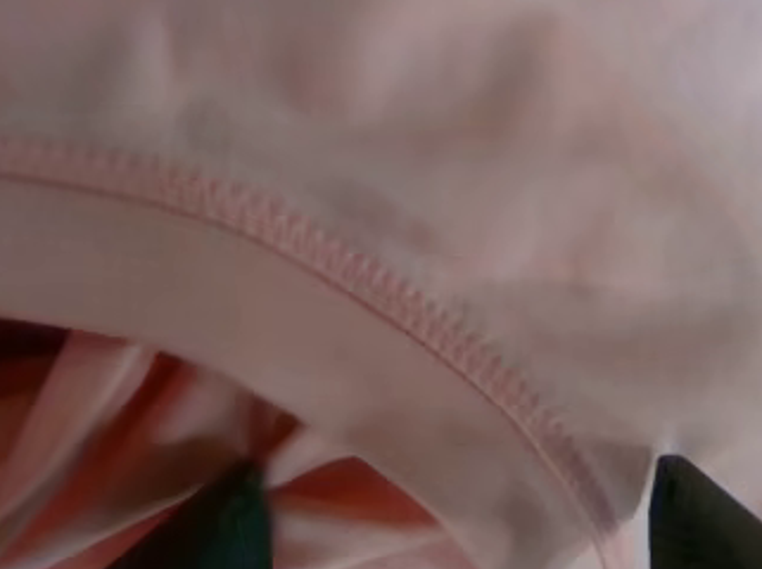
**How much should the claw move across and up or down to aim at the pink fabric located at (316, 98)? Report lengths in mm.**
Left: 17 millimetres, up: 46 millimetres

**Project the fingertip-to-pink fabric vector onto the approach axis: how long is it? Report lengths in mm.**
Approximately 18 millimetres

